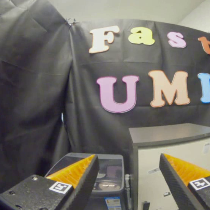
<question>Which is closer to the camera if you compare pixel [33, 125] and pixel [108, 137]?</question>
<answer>Going with pixel [33, 125].</answer>
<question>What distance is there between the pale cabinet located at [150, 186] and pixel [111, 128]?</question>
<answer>It comes to 51.3 centimetres.</answer>
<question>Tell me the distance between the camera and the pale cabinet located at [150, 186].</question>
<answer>Estimated at 23.7 centimetres.</answer>
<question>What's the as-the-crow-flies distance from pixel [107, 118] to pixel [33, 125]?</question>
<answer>roughly 43.7 centimetres</answer>
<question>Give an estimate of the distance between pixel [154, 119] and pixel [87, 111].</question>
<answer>They're about 41.4 centimetres apart.</answer>
